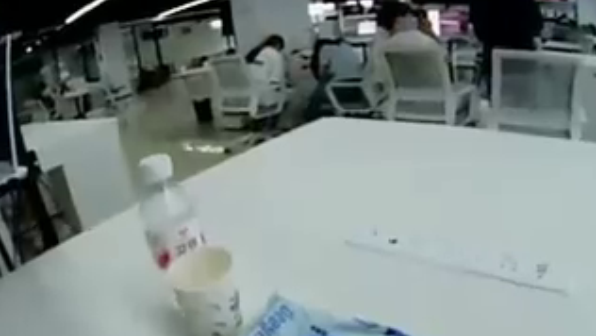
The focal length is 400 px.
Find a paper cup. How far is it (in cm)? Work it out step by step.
Location: (200, 274)
Endpoints: (177, 305), (237, 287)
Size in pixels = √((237 - 177)² + (305 - 287)²) = 63 px
True size ≈ 5.8 cm
Depth = focal length × true size / size in pixels = 400 × 5.8 / 63 = 36.8 cm
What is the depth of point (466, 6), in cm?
269.9
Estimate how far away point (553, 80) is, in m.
1.461
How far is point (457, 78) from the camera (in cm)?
247.6
